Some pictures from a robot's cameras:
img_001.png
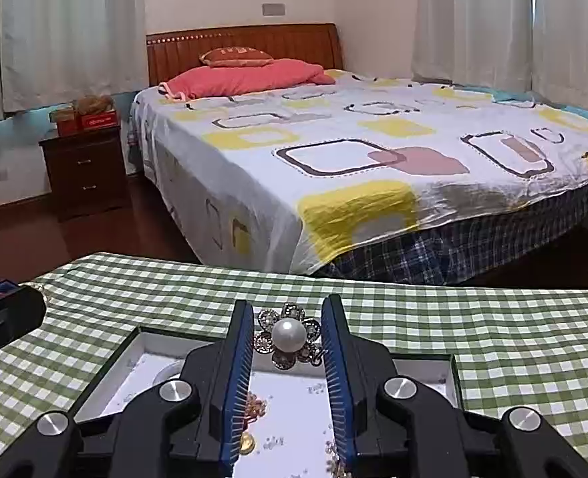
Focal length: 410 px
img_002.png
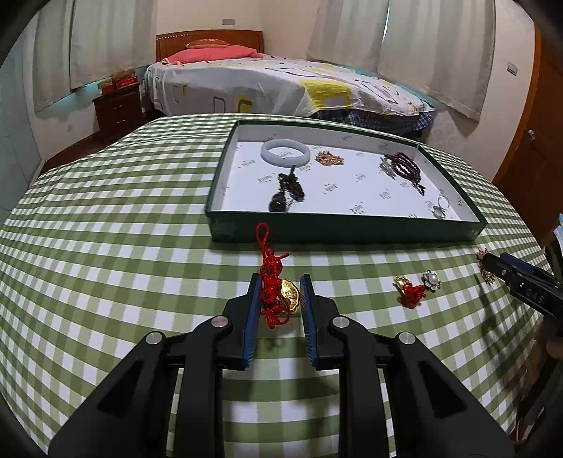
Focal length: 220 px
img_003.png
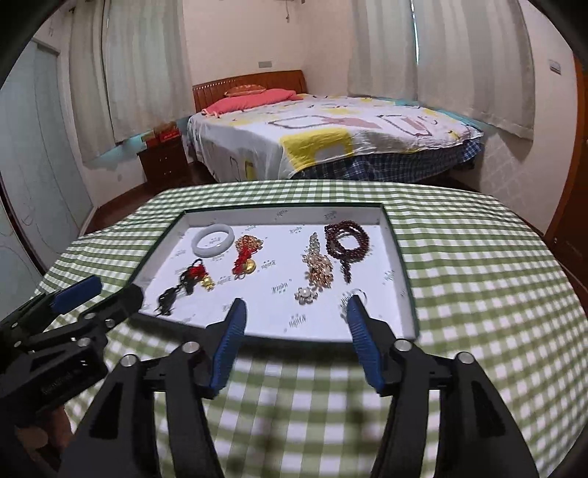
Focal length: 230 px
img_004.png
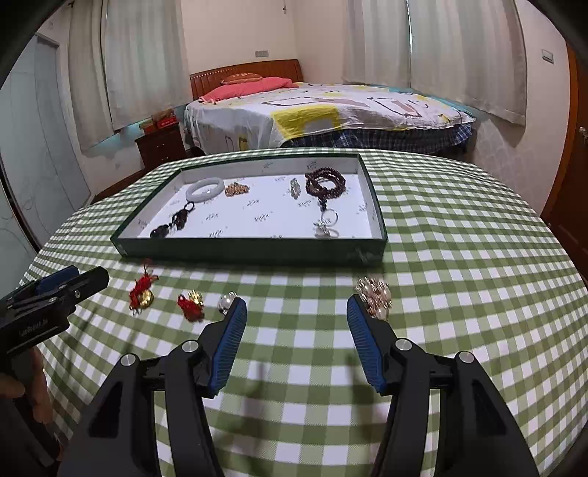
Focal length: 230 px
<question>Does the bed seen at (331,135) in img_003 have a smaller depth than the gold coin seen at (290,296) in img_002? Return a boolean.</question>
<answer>False</answer>
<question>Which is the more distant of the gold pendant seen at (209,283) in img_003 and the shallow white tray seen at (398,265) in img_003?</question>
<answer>gold pendant</answer>
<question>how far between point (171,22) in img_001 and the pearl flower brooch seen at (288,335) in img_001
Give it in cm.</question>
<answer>263</answer>
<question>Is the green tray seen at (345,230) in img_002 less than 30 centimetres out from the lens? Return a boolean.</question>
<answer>True</answer>
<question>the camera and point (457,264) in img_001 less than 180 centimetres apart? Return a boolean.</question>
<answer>True</answer>
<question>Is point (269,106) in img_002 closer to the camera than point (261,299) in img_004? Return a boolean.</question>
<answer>False</answer>
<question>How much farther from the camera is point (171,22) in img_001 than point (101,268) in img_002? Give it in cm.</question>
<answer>209</answer>
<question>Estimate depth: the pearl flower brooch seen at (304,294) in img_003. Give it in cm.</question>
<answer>24</answer>
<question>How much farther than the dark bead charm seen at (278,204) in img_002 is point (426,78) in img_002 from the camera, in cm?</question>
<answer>84</answer>
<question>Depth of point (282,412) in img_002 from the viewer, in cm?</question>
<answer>9</answer>
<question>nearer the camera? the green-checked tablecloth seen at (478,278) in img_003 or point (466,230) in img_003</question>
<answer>green-checked tablecloth seen at (478,278) in img_003</answer>
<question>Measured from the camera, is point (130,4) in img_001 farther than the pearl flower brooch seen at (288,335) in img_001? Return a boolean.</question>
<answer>True</answer>
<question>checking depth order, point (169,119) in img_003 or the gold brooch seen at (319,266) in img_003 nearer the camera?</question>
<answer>gold brooch seen at (319,266) in img_003</answer>
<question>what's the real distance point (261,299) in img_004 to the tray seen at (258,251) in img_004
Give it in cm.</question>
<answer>4</answer>
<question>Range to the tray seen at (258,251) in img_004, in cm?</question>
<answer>20</answer>
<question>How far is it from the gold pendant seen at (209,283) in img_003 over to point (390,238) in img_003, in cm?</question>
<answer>23</answer>
